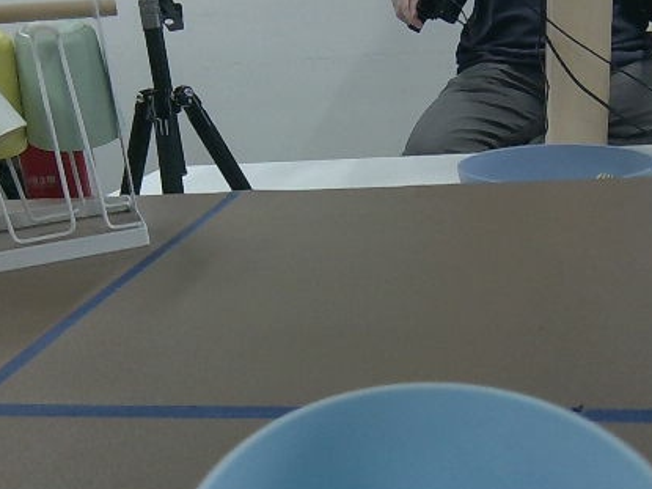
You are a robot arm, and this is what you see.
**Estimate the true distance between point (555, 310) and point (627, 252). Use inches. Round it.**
4 inches.

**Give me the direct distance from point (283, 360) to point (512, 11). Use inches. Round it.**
57 inches.

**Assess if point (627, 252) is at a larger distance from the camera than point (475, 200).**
No.

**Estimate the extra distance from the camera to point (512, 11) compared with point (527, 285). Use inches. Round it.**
47 inches.

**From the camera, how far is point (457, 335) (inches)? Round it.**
14 inches.

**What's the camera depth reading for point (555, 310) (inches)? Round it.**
15 inches.

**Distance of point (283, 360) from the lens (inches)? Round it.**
14 inches.

